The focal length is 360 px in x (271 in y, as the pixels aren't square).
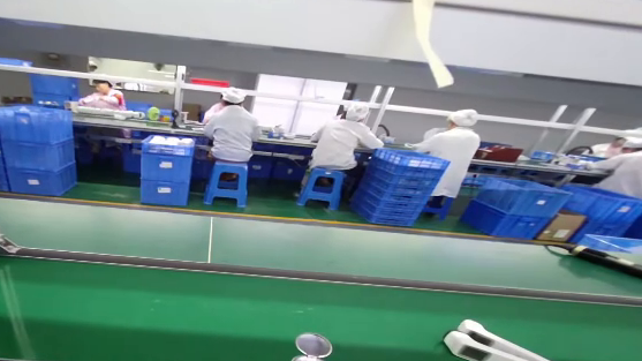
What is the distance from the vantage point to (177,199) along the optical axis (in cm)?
303.9

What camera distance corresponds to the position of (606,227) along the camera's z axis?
4.516 meters

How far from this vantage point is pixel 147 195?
2995 millimetres

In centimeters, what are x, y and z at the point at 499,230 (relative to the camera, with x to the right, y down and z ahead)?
(153.6, 63.0, 378.2)

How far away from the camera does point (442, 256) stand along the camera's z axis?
4.297 feet

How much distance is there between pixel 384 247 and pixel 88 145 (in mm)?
4270

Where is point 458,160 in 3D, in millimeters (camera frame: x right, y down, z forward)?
(1088, -171, 3659)

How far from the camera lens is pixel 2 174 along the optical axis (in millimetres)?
2626

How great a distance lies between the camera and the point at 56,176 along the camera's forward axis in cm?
279.7

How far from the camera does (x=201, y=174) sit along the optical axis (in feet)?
12.542

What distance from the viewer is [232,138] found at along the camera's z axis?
10.534ft

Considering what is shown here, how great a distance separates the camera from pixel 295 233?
3.765ft

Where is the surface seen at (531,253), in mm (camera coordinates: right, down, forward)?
(627, 313, 1303)
